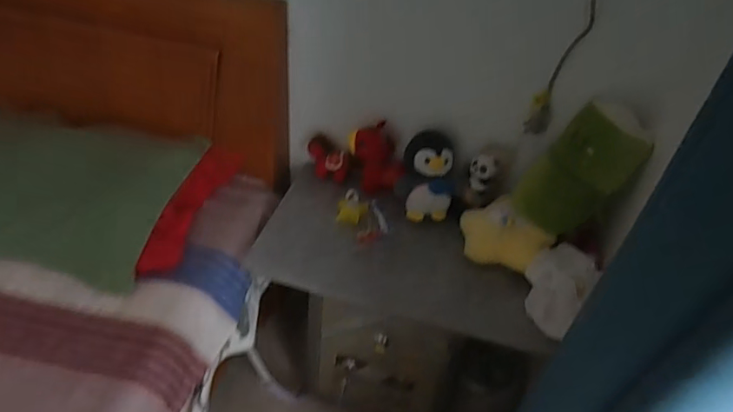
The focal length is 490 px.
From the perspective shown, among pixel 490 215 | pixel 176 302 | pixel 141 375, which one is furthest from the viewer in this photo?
pixel 490 215

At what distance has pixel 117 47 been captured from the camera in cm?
119.3

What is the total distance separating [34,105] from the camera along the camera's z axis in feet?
4.356

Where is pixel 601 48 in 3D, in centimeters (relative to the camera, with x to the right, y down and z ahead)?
(49.0, -32.9, 103.2)

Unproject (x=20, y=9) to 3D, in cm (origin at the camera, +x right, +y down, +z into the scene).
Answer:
(-82.7, -46.8, 118.1)

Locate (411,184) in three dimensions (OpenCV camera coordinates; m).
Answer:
(0.114, -0.054, 1.259)

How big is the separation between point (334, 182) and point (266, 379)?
53.0 cm

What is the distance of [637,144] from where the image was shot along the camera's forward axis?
3.182ft

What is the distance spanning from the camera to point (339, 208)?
123.0 centimetres

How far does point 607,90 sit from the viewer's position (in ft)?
3.468

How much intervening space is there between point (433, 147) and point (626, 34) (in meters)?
0.455

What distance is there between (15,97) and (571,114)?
1.431 meters

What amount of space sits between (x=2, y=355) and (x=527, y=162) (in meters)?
1.175

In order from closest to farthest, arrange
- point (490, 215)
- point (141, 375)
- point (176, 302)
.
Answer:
point (141, 375), point (176, 302), point (490, 215)

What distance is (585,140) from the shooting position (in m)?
1.041

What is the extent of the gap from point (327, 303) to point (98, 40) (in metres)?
0.837

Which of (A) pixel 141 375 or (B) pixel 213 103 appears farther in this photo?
(B) pixel 213 103

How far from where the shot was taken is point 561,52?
1.056m

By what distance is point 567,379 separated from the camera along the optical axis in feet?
2.030

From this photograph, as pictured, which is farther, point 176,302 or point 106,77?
point 106,77

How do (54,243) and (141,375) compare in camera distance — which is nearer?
(141,375)

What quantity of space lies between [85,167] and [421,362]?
0.902 m

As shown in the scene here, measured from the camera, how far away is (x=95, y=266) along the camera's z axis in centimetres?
106.2
